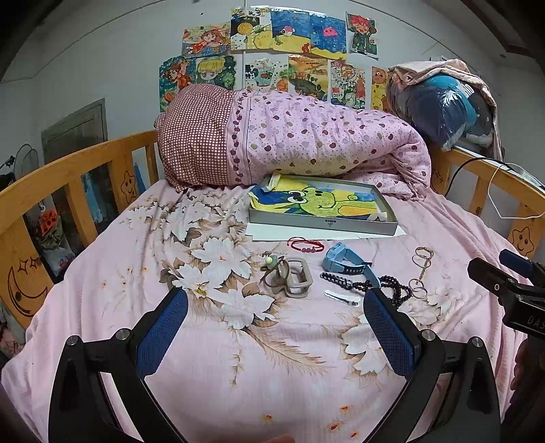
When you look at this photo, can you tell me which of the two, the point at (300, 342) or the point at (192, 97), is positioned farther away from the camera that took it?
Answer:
My answer is the point at (192, 97).
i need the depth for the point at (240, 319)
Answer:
Around 23.6 cm.
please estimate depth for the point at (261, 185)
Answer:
Roughly 58.3 cm.
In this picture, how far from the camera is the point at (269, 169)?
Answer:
It's roughly 61.2 cm from the lens.
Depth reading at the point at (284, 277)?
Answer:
I'd estimate 28.6 cm.
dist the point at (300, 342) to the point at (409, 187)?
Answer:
About 61.5 cm.
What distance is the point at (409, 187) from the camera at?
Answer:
The camera is 57.7 cm from the point at (409, 187).
